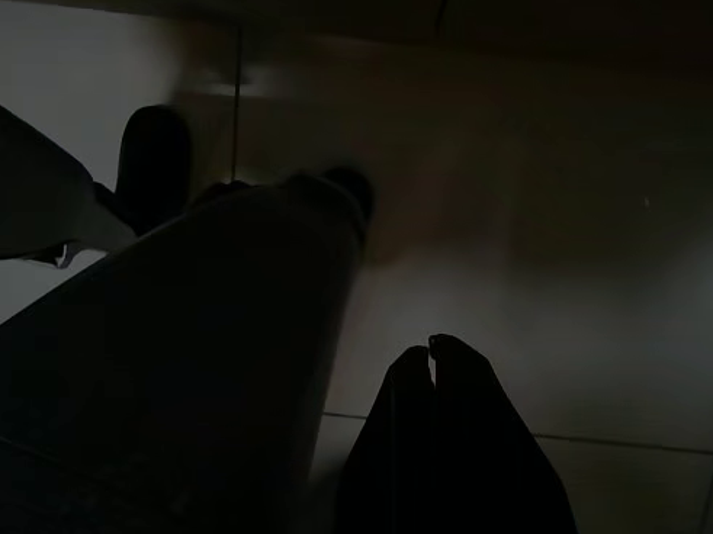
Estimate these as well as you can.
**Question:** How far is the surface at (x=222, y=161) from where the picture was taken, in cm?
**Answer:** roughly 58.7 cm

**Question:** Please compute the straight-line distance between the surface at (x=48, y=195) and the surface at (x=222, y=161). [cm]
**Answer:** roughly 22.9 cm

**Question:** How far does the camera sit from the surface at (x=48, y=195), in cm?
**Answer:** roughly 37.4 cm

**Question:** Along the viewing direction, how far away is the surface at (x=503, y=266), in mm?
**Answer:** roughly 590 mm

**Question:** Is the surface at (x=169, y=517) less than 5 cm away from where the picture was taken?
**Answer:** nope

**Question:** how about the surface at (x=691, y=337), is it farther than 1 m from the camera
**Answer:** nope

